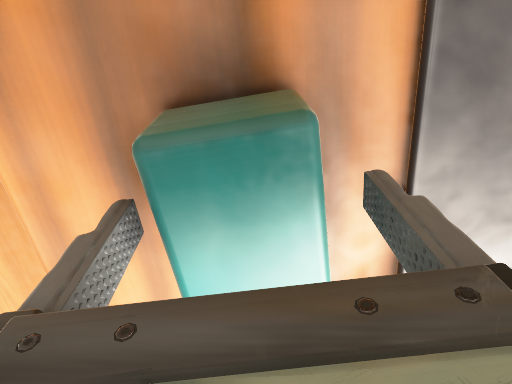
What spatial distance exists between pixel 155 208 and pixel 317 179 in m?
0.063

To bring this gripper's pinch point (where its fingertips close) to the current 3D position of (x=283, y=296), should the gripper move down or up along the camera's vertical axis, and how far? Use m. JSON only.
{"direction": "down", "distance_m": 0.018}

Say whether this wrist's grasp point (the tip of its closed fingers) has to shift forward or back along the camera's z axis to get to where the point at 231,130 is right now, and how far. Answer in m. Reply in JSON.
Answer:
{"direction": "back", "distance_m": 0.047}

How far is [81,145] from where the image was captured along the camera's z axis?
0.558ft

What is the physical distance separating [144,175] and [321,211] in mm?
69

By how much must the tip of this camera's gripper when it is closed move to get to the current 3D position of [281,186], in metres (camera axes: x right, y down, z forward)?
(0.012, -0.007, -0.038)

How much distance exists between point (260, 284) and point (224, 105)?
0.080m

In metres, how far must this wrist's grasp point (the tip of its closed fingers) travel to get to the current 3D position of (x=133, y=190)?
0.068

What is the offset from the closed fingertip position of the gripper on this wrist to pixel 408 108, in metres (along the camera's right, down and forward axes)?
(0.080, -0.047, 0.003)

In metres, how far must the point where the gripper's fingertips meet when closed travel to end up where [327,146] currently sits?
0.051

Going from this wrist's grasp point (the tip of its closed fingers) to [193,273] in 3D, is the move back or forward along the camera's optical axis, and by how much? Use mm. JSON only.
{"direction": "back", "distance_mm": 21}

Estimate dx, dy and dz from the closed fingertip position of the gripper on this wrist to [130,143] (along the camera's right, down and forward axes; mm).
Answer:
(-62, -30, 7)

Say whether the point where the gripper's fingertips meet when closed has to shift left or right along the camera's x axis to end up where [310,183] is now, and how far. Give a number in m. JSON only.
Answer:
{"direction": "right", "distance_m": 0.023}

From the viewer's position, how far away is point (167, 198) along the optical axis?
0.126 metres

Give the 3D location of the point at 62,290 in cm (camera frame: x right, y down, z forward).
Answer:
(-6.1, 3.1, 10.4)

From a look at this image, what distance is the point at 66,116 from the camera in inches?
6.43

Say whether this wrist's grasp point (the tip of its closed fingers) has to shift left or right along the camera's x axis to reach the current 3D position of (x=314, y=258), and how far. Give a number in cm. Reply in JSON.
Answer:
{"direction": "right", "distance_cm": 2.8}

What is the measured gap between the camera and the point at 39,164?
0.174m

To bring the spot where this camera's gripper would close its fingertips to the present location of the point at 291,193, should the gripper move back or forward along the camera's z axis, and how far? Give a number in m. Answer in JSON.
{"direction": "back", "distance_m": 0.037}

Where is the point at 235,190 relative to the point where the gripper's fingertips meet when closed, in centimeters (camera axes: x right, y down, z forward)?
(-0.5, -0.6, -3.8)
